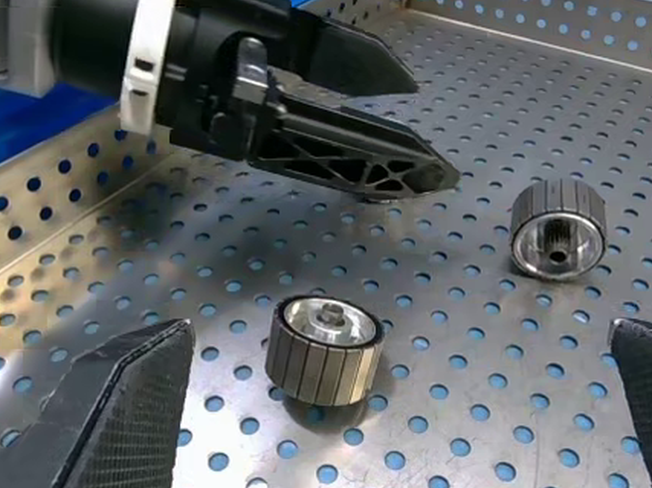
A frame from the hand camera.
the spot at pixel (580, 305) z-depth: 9.0 in
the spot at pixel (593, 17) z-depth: 15.5 in
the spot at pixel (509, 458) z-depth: 7.2 in
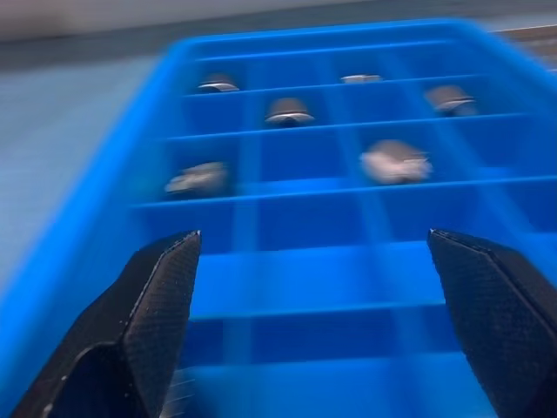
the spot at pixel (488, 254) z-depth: 3.0 in
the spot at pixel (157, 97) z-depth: 7.9 in
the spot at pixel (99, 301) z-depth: 2.6 in
